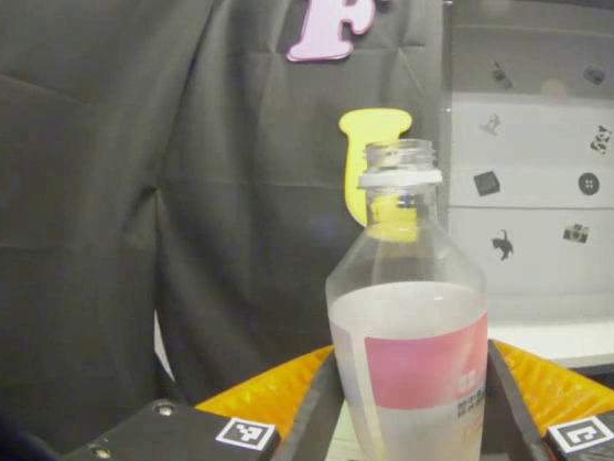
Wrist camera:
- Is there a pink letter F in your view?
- Yes, at the top.
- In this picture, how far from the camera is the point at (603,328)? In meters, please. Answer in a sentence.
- The distance from the camera to the point at (603,328) is 0.308 m.
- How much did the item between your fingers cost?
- I can't tell from the photo.
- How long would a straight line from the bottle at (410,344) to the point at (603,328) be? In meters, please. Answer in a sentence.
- The actual distance between the bottle at (410,344) and the point at (603,328) is close to 0.397 m.
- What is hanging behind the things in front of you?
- A dark, creased cloth.
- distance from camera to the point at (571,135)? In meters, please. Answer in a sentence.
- Relative to the camera, the point at (571,135) sits at a depth of 0.457 m.
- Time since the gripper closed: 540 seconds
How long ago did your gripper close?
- 540 seconds ago.
